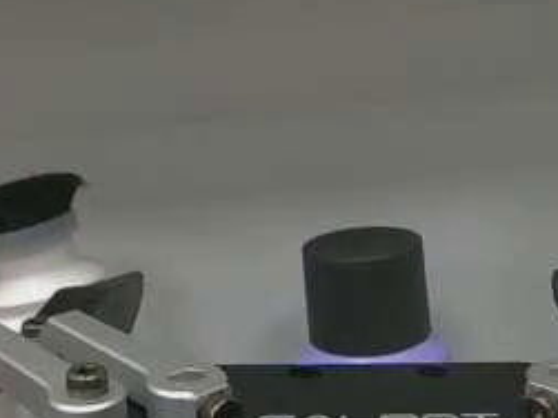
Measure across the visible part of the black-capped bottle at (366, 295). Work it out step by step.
Actual size ≈ 3.3 cm
Edge pixels: (305, 295), (427, 295)
Size in the image = 427 - 305 = 122 px
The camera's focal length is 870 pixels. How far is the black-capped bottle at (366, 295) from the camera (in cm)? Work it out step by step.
Depth = focal length * actual size / size in the image = 870 * 3.3 / 122 = 23.5 cm
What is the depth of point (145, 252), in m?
0.297
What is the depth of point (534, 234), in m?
0.295
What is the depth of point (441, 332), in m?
0.299
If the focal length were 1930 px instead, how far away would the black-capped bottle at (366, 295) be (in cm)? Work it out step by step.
Depth = focal length * actual size / size in the image = 1930 * 3.3 / 122 = 52.2 cm
